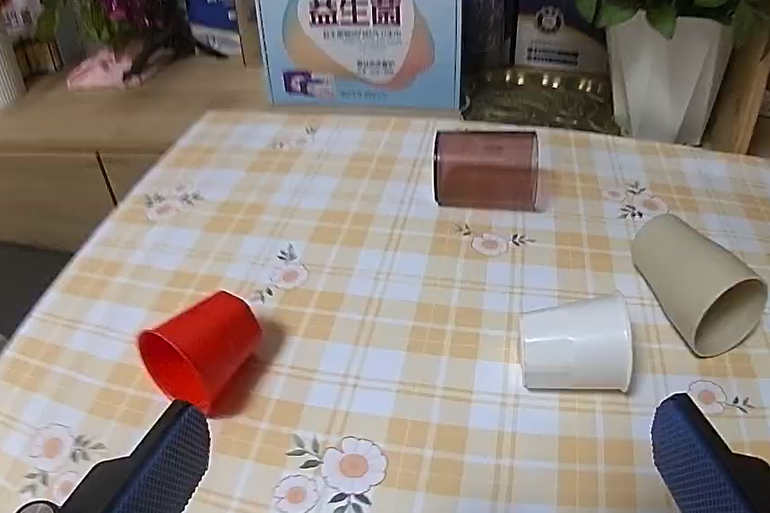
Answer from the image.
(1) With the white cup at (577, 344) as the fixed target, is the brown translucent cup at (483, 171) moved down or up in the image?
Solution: down
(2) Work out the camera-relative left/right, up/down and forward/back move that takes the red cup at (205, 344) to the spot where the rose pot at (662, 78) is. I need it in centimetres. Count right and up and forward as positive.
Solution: +40.9, +25.4, +26.7
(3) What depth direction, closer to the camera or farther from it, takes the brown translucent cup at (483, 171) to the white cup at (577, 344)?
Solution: closer
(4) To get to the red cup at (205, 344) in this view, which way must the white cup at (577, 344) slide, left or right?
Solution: left
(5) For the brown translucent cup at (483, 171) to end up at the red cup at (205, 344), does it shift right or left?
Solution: left
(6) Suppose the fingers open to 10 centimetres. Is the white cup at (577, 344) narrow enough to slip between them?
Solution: Yes.
